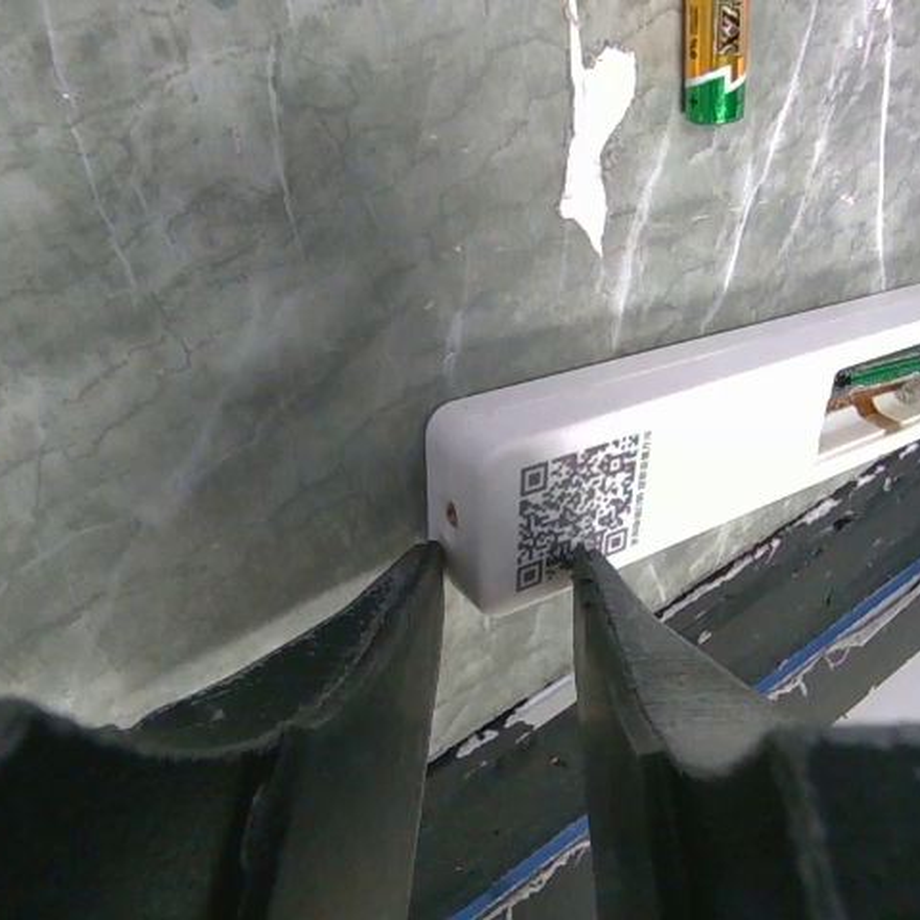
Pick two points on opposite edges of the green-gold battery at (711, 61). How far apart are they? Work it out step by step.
Real size ≈ 1.0 cm
Edges: (685, 61), (747, 62)
Size in pixels = √((747 - 685)² + (62 - 61)²) = 62 px
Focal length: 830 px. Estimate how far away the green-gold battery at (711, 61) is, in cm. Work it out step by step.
Depth = focal length × real size / size in pixels = 830 × 1.0 / 62 = 13.4 cm
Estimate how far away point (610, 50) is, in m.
0.133
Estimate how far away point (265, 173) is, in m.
0.112
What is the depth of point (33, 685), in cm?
12.5
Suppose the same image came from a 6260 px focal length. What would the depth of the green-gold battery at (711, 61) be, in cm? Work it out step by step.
Depth = focal length × real size / size in pixels = 6260 × 1.0 / 62 = 101.0 cm
